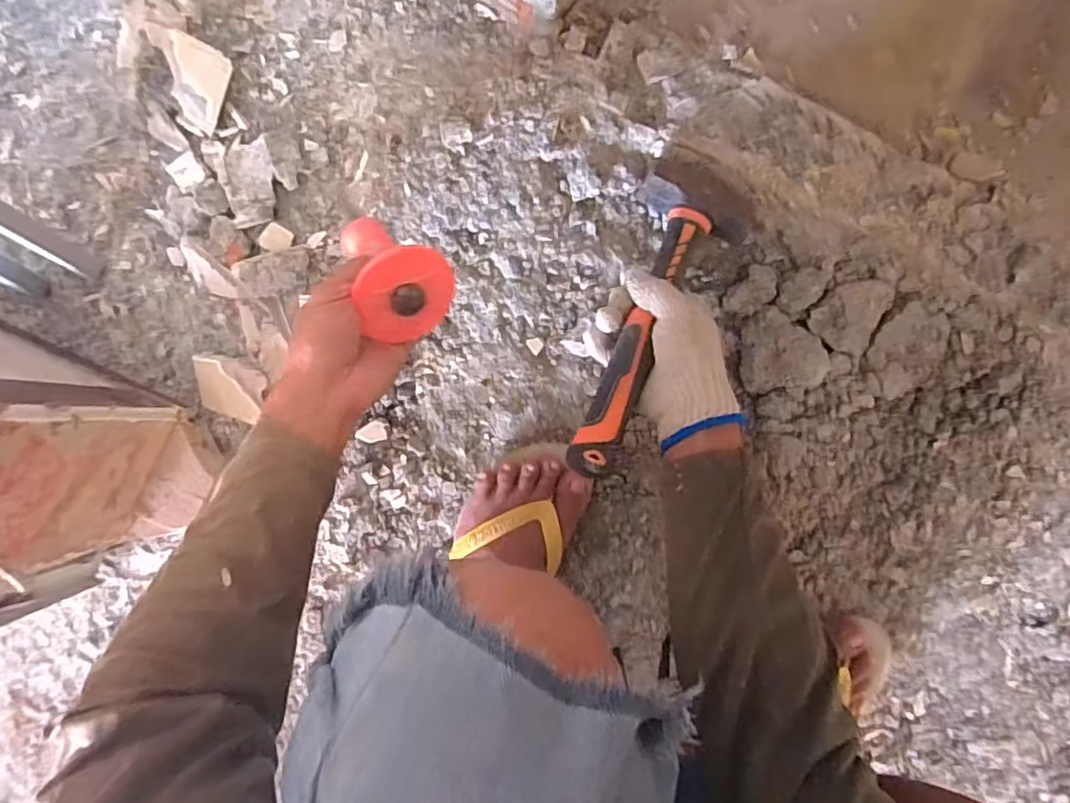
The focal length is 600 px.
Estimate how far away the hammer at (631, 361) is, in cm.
50.9
